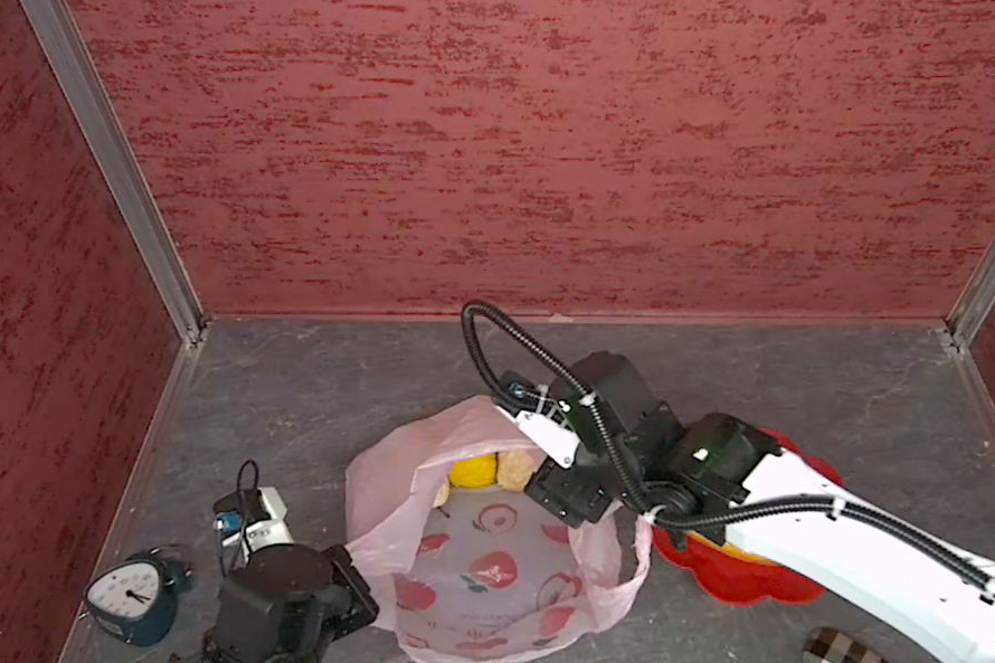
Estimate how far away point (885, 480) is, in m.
1.062
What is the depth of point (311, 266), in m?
1.199
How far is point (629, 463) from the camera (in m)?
0.590
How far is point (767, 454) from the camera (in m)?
0.557
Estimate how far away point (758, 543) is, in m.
0.550
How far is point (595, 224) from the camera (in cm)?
112.9
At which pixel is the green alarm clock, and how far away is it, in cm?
(134, 596), 90.3 cm
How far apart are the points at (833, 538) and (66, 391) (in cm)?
87.1
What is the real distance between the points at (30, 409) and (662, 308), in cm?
85.0
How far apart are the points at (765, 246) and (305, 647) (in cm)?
86.7
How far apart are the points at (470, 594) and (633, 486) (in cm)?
44.3
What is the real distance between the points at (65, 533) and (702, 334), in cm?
89.1
